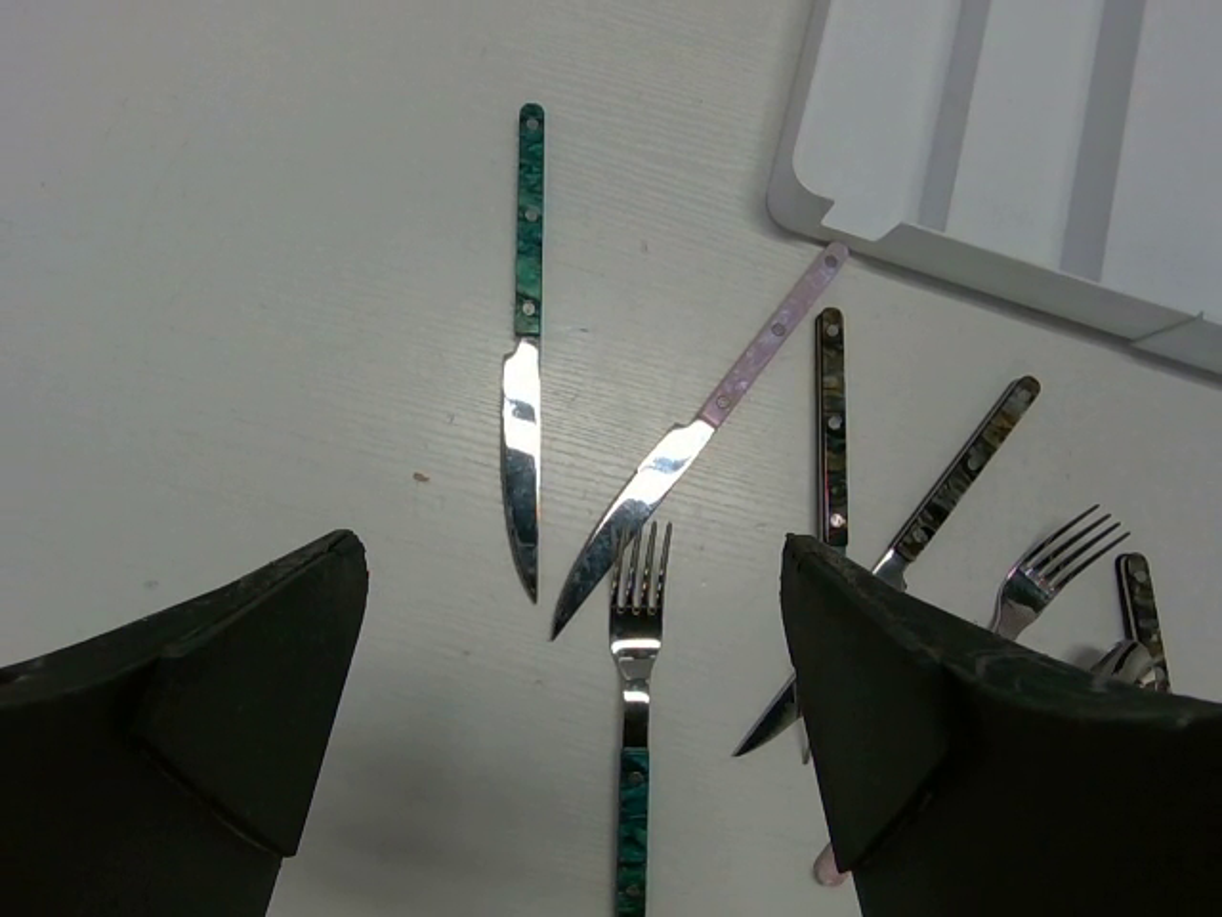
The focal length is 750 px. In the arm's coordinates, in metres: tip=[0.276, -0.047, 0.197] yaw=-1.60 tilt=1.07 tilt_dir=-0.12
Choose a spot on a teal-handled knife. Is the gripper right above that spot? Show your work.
Teal-handled knife: at (520, 402)
Going straight down, the gripper lands at: (520, 578)
Offset right in the image: about -0.002 m
Offset up in the image: about 0.080 m
Image right, in the arm's axes = (cos(yaw), sin(yaw)) = (cos(-1.60), sin(-1.60)) = (-0.029, -1.000)
Image up, in the arm's axes = (-sin(yaw), cos(yaw)) = (1.000, -0.029)
Move = offset right * image right + offset up * image up = -0.002 * (-0.029, -1.000) + 0.080 * (1.000, -0.029) = (0.080, 0.000) m
Goal = tip + move = (0.276, -0.047) + (0.080, 0.000) = (0.356, -0.047) m
Distance to move = sqrt(0.080^2 + 0.000^2) = 0.080 m
Lined up (within 0.02 m)? 0.080 >= 0.02, so no
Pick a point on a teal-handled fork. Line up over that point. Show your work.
Teal-handled fork: at (634, 726)
Going straight down, the gripper lands at: (520, 578)
Offset right in the image: about 0.051 m
Offset up in the image: about -0.064 m
Image right, in the arm's axes = (cos(yaw), sin(yaw)) = (cos(-1.60), sin(-1.60)) = (-0.029, -1.000)
Image up, in the arm's axes = (-sin(yaw), cos(yaw)) = (1.000, -0.029)
Move = offset right * image right + offset up * image up = 0.051 * (-0.029, -1.000) + (-0.064) * (1.000, -0.029) = (-0.065, -0.049) m
Goal = tip + move = (0.276, -0.047) + (-0.065, -0.049) = (0.211, -0.096) m
Distance to move = sqrt((-0.065)^2 + (-0.049)^2) = 0.081 m
Already lined up (within 0.02 m)? 0.081 >= 0.02, so no
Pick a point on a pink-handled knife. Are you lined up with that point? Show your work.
Pink-handled knife: at (705, 426)
Going straight down, the gripper lands at: (520, 578)
Offset right in the image: about 0.084 m
Offset up in the image: about 0.071 m
Image right, in the arm's axes = (cos(yaw), sin(yaw)) = (cos(-1.60), sin(-1.60)) = (-0.029, -1.000)
Image up, in the arm's axes = (-sin(yaw), cos(yaw)) = (1.000, -0.029)
Move = offset right * image right + offset up * image up = 0.084 * (-0.029, -1.000) + 0.071 * (1.000, -0.029) = (0.069, -0.086) m
Goal = tip + move = (0.276, -0.047) + (0.069, -0.086) = (0.345, -0.133) m
Distance to move = sqrt(0.069^2 + (-0.086)^2) = 0.110 m
Lined up (within 0.02 m)? 0.110 >= 0.02, so no
